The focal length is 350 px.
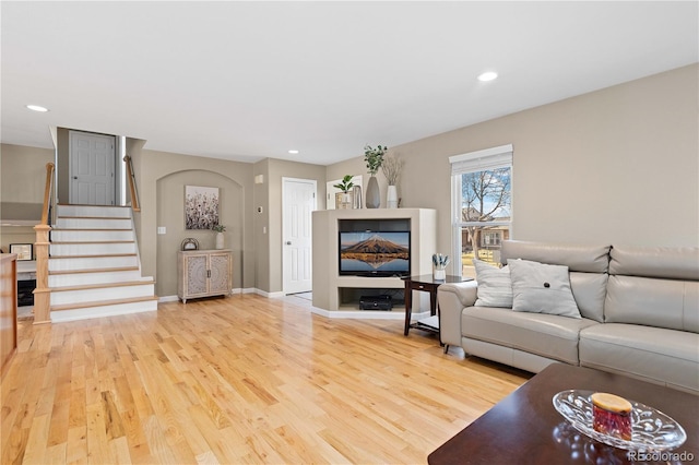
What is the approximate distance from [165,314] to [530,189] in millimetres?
4725

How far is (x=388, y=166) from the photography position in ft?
17.1

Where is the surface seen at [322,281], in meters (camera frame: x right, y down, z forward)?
(-0.36, 0.66, 4.77)

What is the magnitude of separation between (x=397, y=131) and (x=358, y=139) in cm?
59

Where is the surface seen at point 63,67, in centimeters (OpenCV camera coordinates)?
(-214, -124, 265)

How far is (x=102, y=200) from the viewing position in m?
6.92

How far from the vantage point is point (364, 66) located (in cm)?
267

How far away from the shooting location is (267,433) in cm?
193

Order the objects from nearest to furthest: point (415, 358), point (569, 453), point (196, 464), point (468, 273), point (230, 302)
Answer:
point (569, 453) → point (196, 464) → point (415, 358) → point (468, 273) → point (230, 302)

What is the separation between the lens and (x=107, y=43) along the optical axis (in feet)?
7.58

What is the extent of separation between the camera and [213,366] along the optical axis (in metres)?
2.90

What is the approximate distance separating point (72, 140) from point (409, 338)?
284 inches

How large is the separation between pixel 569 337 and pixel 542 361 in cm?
27

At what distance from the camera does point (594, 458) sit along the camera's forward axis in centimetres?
107

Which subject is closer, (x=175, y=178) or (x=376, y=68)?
(x=376, y=68)

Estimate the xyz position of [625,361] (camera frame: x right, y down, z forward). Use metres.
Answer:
(1.71, 0.80, 2.19)

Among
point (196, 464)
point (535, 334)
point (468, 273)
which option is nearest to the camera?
point (196, 464)

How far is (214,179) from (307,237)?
191 centimetres

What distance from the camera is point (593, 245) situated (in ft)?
9.81

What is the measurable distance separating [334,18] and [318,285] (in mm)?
3439

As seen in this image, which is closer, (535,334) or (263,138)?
(535,334)

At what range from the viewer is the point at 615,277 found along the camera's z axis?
8.91 ft

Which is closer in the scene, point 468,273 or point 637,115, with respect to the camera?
point 637,115
